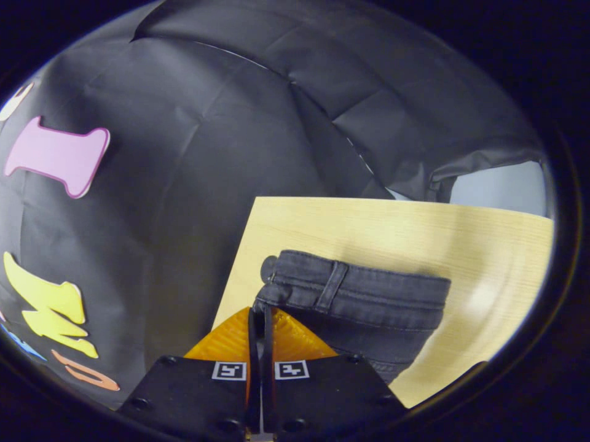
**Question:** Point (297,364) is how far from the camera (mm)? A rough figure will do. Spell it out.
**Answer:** sixty-one millimetres

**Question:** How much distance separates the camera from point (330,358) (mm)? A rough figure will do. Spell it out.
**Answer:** sixty-six millimetres

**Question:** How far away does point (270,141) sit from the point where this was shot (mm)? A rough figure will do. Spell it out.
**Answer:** four hundred seventy millimetres

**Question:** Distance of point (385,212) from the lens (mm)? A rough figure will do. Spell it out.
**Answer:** two hundred sixteen millimetres

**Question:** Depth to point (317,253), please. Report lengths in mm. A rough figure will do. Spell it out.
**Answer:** two hundred seventy-six millimetres

